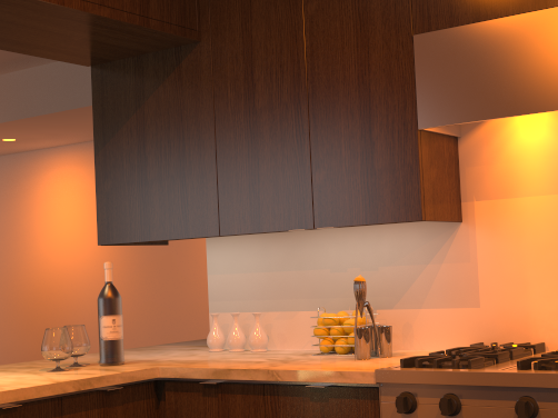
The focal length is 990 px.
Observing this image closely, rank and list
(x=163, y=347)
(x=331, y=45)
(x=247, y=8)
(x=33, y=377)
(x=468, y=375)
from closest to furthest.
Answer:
(x=468, y=375) → (x=33, y=377) → (x=331, y=45) → (x=247, y=8) → (x=163, y=347)

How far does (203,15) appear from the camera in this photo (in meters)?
3.84

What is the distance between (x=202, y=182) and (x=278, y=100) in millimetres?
463

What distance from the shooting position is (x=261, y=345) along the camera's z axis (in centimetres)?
386

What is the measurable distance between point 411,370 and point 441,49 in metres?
1.08

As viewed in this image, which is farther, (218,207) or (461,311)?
(218,207)

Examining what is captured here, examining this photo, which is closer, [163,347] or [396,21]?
[396,21]

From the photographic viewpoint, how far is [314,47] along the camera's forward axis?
11.6 ft

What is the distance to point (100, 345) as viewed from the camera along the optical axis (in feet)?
11.8

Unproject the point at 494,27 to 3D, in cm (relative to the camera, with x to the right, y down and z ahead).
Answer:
(68, -58, 313)

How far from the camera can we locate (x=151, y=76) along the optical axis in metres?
3.99

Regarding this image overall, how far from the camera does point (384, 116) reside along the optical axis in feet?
11.0

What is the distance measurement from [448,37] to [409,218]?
0.61 m

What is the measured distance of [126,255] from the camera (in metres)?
9.36

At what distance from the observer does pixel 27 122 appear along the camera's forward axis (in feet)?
27.6

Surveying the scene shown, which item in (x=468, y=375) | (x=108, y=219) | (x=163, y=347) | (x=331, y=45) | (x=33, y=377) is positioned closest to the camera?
(x=468, y=375)

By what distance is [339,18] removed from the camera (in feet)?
11.4

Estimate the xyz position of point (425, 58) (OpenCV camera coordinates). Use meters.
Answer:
(0.48, -0.50, 3.27)

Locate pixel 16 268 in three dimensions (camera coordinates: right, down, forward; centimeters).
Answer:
(-273, 62, 1028)

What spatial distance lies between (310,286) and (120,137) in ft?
3.30

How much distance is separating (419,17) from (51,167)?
726cm

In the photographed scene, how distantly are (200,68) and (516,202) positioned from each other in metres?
1.32

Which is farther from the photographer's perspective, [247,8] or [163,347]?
[163,347]
